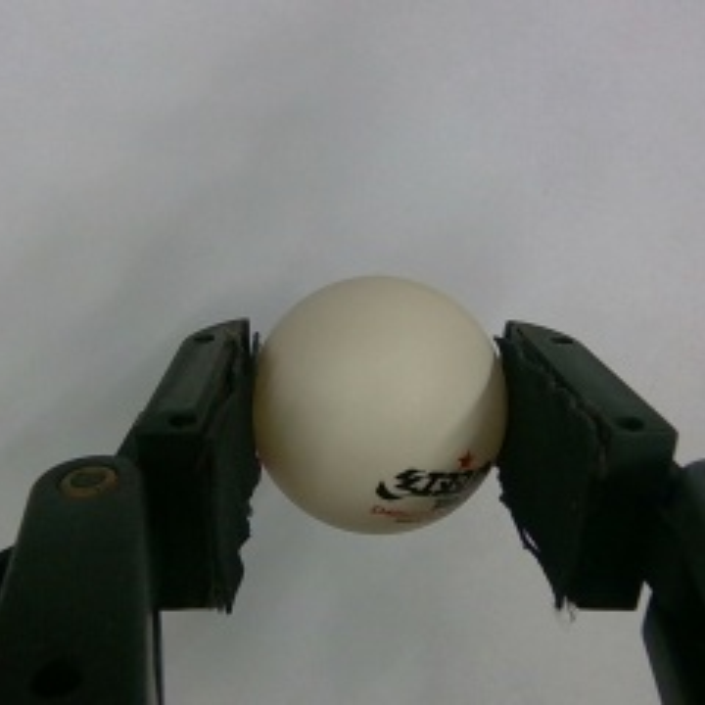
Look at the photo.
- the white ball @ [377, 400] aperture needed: 0.03 m
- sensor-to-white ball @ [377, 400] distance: 0.08 m
